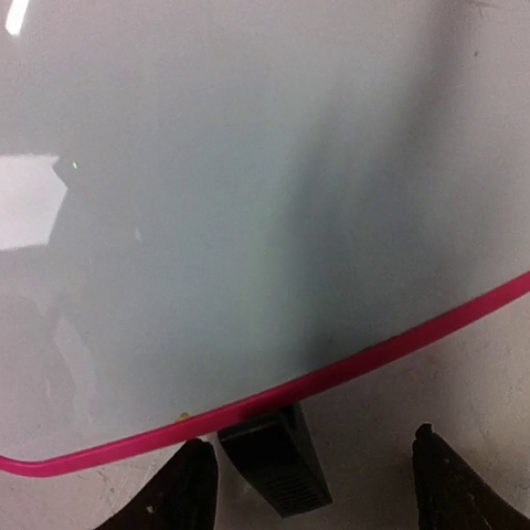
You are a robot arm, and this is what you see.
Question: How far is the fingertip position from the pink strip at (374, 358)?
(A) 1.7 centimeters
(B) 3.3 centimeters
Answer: B

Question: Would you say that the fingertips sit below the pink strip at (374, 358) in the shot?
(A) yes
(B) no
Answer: A

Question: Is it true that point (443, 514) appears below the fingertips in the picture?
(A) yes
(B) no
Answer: A

